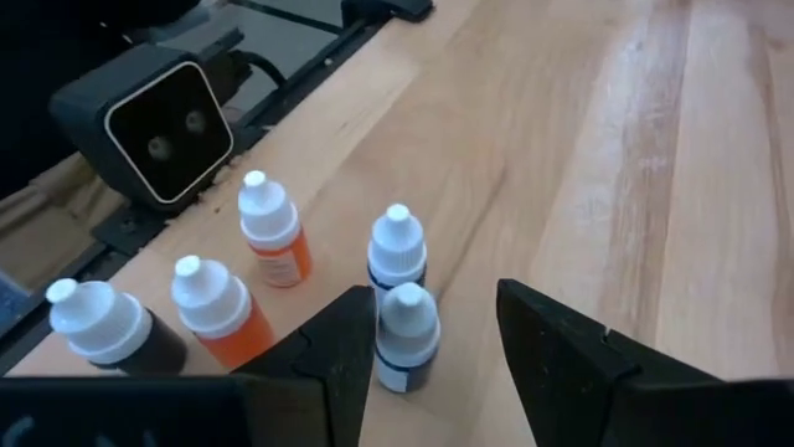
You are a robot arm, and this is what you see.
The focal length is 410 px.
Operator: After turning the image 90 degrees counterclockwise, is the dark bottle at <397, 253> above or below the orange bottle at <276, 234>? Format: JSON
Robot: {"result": "above"}
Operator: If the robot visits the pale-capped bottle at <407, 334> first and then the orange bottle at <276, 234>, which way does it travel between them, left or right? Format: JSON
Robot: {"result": "left"}
